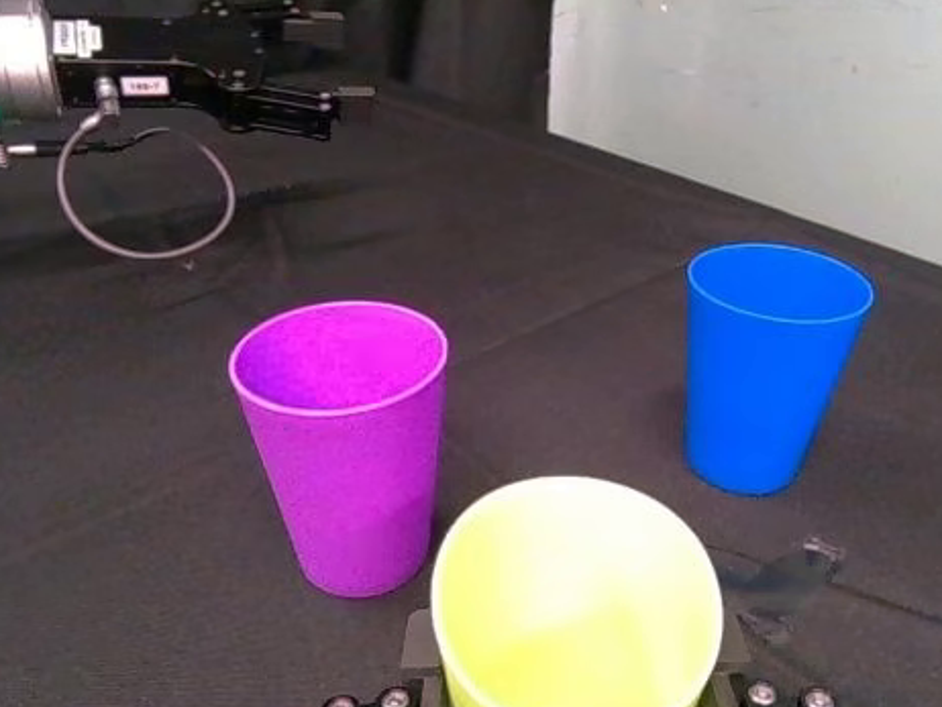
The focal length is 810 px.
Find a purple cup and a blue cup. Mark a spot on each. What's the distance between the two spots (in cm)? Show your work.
Purple cup: pixel (337, 382), depth ≈ 27.1 cm
Blue cup: pixel (777, 288), depth ≈ 31.4 cm
Gap across the image ≈ 16.6 cm
Depth gap = 31.4 − 27.1 = 4.3 cm
Distance = √(gap across the image² + depth gap²) = √(16.6² + 4.3²) = 17.1 cm
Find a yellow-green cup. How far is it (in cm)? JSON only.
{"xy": [578, 610], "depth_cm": 18.4}
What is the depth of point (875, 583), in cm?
27.2
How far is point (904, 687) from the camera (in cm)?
23.7
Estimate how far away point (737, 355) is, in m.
0.27
